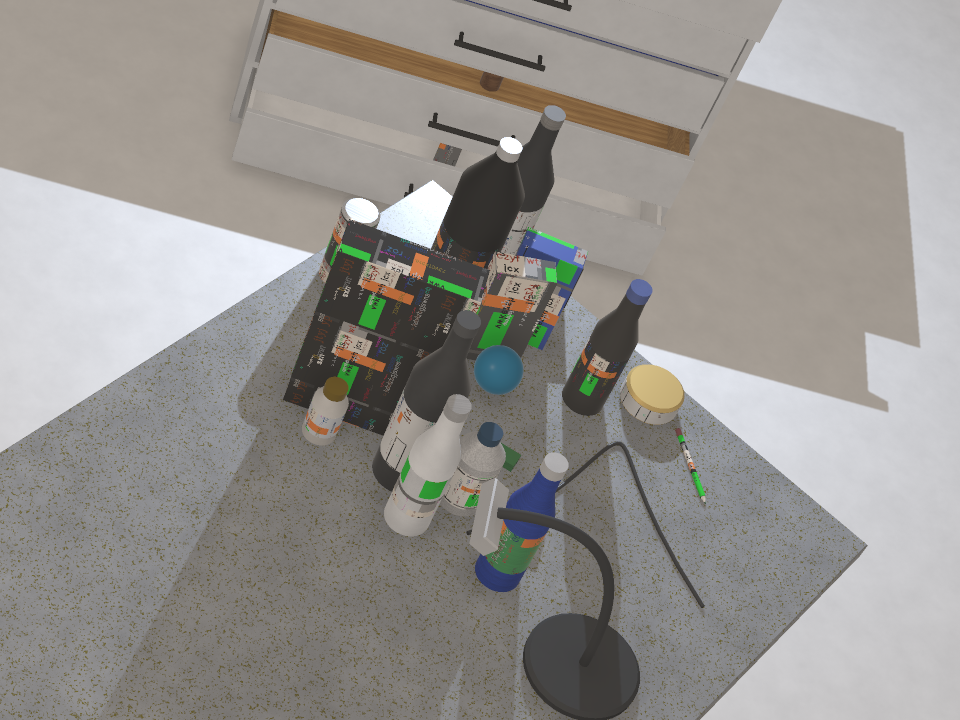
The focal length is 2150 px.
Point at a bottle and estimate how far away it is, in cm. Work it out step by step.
Position in the image: (606, 353)
Edges: (590, 336), (629, 356)
Size in the image = √((629 - 590)² + (356 - 336)²) = 44 px
True size ≈ 5.8 cm
Distance = focal length · true size / size in the image = 2150 · 5.8 / 44 = 283.4 cm
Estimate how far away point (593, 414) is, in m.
2.92
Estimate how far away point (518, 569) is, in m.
2.64
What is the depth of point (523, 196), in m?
2.80
